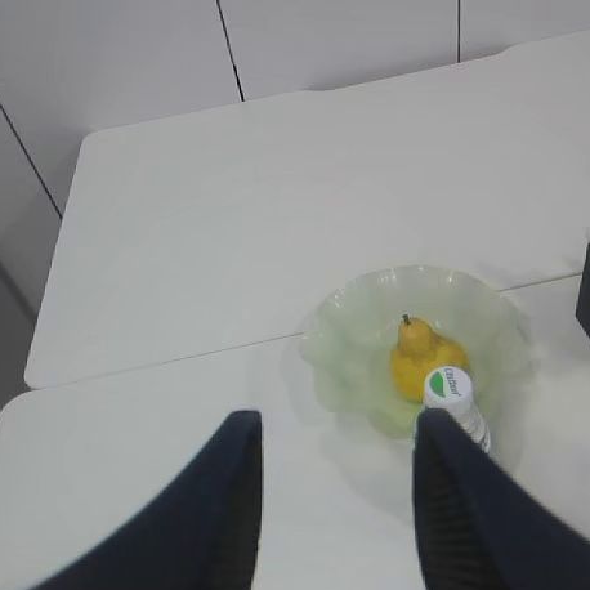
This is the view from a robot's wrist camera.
What's the approach distance from the fingertips to the bottle near x=448, y=387?
Options: 477 mm | 262 mm | 144 mm
262 mm
Relative to where the hand is now, is the bottle near x=448, y=387 left or right?
Options: left | right
right
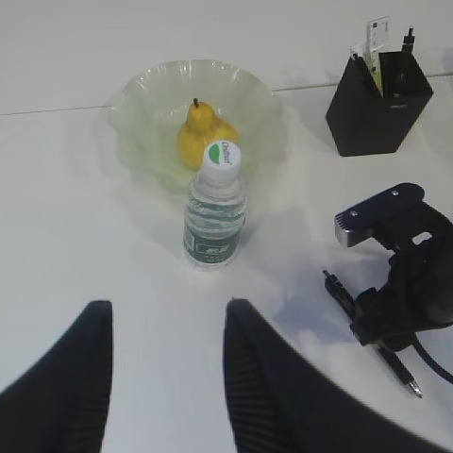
What's the approach distance from the fingertips to the bottle near x=213, y=217?
Options: 289 mm | 34 mm | 142 mm | 70 mm
289 mm
Relative to where the hand is now, is the bottle near x=213, y=217 left or right?
Options: left | right
right
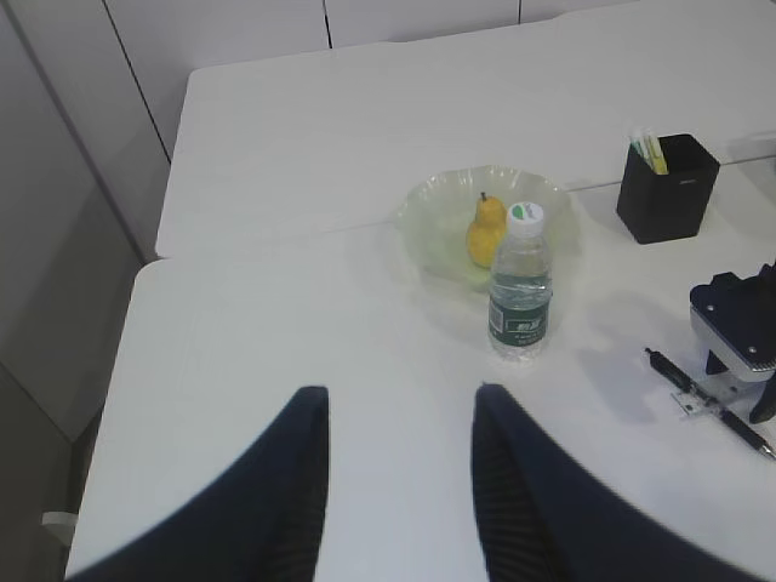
What's the approach distance from the fingertips to the bottle near x=521, y=284?
Options: 1520 mm | 784 mm | 2945 mm | 405 mm
405 mm
Relative to where the hand is now, is the bottle near x=521, y=284 left or right?
Options: right | left
right
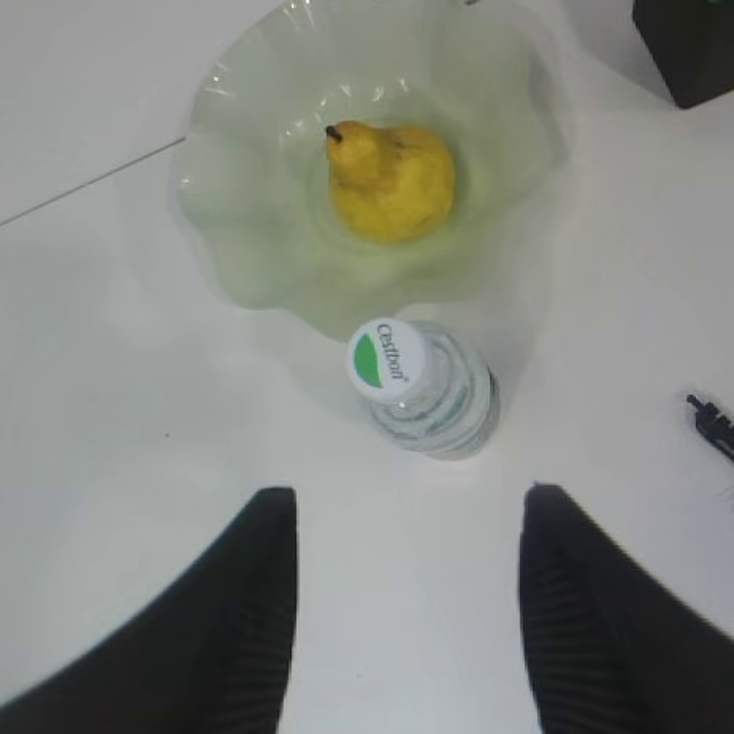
What's the approach distance from the fingertips to the bottle near x=428, y=387?
Options: 43 mm | 22 mm | 165 mm | 84 mm
165 mm
Relative to where the hand is now, is the black pen holder near x=711, y=49 left or right?
Options: right | left
right
